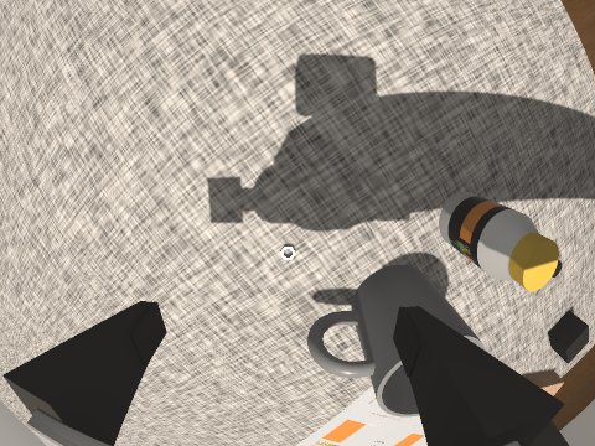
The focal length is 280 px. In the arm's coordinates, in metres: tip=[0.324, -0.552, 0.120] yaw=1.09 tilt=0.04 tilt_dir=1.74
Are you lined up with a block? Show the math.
Block: pixel (569, 336)
Going straight down, the gripper lands at: (285, 228)
Gap right in the image ≈ 0.332 m
Gap up in the image ≈ -0.133 m
Image right, in the arm's axes = (cos(yaw), sin(yaw)) = (cos(1.09), sin(1.09)) = (0.462, 0.887)
Image up, in the arm's axes = (-sin(yaw), cos(yaw)) = (-0.887, 0.462)
Move = gap right × image right + gap up × image up = 0.332 × (0.462, 0.887) + (-0.133) × (-0.887, 0.462) = (0.271, 0.233) m
Target = tip + move = (0.324, -0.552) + (0.271, 0.233) = (0.595, -0.319) m
Distance to move = √(0.271² + 0.233²) = 0.357 m
Lined up (within 0.02 m)? 0.357 ≥ 0.02, so no
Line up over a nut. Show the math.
Nut: pixel (288, 247)
Going straight down, the gripper lands at: (285, 228)
Gap right in the image ≈ 0.001 m
Gap up in the image ≈ -0.012 m
Image right, in the arm's axes = (cos(yaw), sin(yaw)) = (cos(1.09), sin(1.09)) = (0.462, 0.887)
Image up, in the arm's axes = (-sin(yaw), cos(yaw)) = (-0.887, 0.462)
Move = gap right × image right + gap up × image up = 0.001 × (0.462, 0.887) + (-0.012) × (-0.887, 0.462) = (0.011, -0.005) m
Target = tip + move = (0.324, -0.552) + (0.011, -0.005) = (0.335, -0.557) m
Distance to move = √(0.011² + (-0.005)²) = 0.012 m
Lined up before the move (within 0.02 m)? 0.012 < 0.02, so yes
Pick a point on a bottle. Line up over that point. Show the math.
Bottle: pixel (498, 240)
Going straight down, the gripper lands at: (285, 228)
Gap right in the image ≈ 0.118 m
Gap up in the image ≈ 0.013 m, after correcting for the viewing angle (in raw pixels, the point is below the landing spot)
Image right, in the arm's axes = (cos(yaw), sin(yaw)) = (cos(1.09), sin(1.09)) = (0.462, 0.887)
Image up, in the arm's axes = (-sin(yaw), cos(yaw)) = (-0.887, 0.462)
Move = gap right × image right + gap up × image up = 0.118 × (0.462, 0.887) + 0.013 × (-0.887, 0.462) = (0.043, 0.111) m
Target = tip + move = (0.324, -0.552) + (0.043, 0.111) = (0.367, -0.441) m
Distance to move = √(0.043² + 0.111²) = 0.119 m
Lined up before the move (within 0.02 m)? 0.119 ≥ 0.02, so no
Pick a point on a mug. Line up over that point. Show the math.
Mug: pixel (378, 331)
Going straight down, the gripper lands at: (285, 228)
Gap right in the image ≈ 0.054 m
Gap up in the image ≈ -0.046 m
Image right, in the arm's axes = (cos(yaw), sin(yaw)) = (cos(1.09), sin(1.09)) = (0.462, 0.887)
Image up, in the arm's axes = (-sin(yaw), cos(yaw)) = (-0.887, 0.462)
Move = gap right × image right + gap up × image up = 0.054 × (0.462, 0.887) + (-0.046) × (-0.887, 0.462) = (0.066, 0.027) m
Target = tip + move = (0.324, -0.552) + (0.066, 0.027) = (0.390, -0.525) m
Distance to move = √(0.066² + 0.027²) = 0.071 m
Lined up before the move (within 0.02 m)? 0.071 ≥ 0.02, so no
